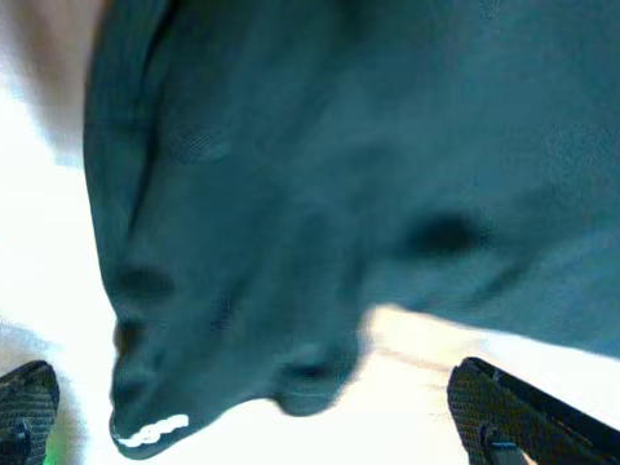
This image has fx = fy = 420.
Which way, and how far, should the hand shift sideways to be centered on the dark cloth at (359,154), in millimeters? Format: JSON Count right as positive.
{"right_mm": 45}
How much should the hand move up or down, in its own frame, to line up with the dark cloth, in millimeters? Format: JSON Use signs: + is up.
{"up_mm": 24}
